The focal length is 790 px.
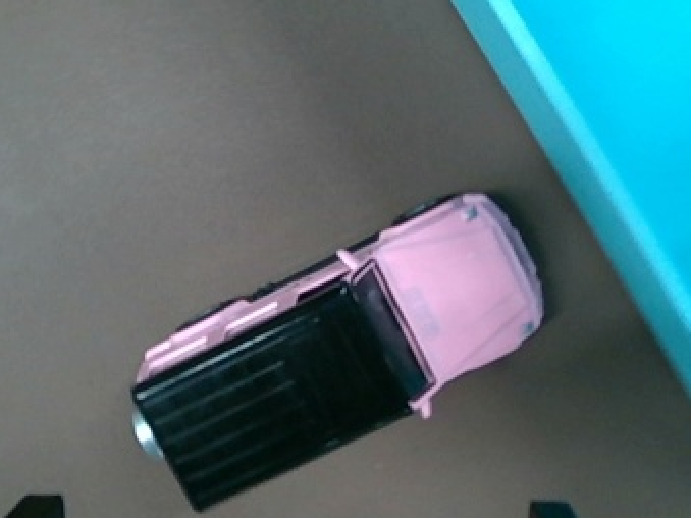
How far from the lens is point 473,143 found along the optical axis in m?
0.255

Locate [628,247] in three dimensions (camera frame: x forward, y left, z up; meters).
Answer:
(0.194, -0.070, 0.003)

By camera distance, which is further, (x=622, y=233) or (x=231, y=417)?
(x=231, y=417)

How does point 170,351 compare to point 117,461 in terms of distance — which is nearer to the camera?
point 170,351

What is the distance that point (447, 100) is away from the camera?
25.3 centimetres

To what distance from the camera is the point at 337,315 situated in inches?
8.52

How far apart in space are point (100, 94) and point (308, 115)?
69 millimetres

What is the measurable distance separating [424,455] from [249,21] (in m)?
0.156

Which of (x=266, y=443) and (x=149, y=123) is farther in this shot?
(x=149, y=123)

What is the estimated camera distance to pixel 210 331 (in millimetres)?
235

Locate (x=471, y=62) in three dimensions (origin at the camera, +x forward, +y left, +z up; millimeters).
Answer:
(251, -41, 63)

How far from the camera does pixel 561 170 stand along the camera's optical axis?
0.236 m

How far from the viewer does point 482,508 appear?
27.1 cm

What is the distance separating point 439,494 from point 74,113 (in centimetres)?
17.7

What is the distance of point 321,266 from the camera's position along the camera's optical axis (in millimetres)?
257

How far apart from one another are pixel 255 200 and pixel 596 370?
0.126 m

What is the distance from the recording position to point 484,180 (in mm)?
257

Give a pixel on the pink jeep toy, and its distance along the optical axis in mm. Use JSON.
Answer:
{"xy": [341, 349], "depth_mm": 218}
